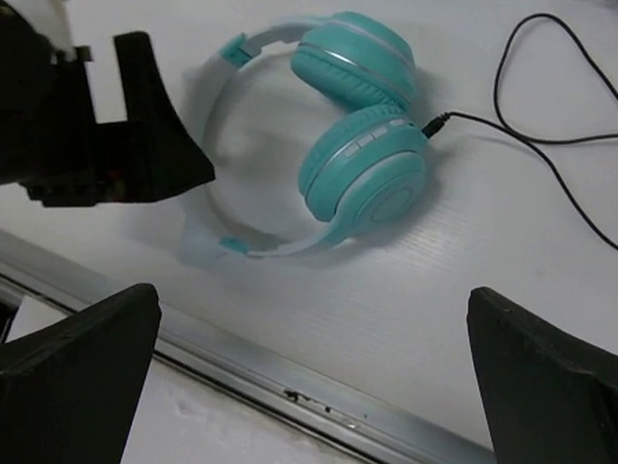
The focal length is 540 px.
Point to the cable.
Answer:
(570, 194)

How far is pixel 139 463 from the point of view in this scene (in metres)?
0.425

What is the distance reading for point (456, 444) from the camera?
13.83 inches

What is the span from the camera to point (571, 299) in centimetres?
33.9

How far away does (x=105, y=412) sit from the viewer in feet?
0.387

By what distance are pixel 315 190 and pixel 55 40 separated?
0.168 metres

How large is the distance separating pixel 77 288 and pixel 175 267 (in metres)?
0.100

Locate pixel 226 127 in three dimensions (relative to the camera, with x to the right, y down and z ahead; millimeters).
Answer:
(-68, -86, 448)

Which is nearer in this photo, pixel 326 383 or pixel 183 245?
pixel 326 383

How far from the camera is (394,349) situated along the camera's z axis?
0.374m

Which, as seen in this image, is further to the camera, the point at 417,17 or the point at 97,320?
the point at 417,17

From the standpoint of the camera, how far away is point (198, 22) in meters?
0.473

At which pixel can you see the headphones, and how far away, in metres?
(354, 130), 0.328 metres

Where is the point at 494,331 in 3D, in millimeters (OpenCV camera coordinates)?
(43, 23, 123)

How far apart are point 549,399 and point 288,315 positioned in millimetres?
321

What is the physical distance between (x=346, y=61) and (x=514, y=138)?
0.412 feet

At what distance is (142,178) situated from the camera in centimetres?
32.8

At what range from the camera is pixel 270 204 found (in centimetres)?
42.4

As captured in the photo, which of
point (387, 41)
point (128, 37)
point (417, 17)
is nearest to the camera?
point (128, 37)
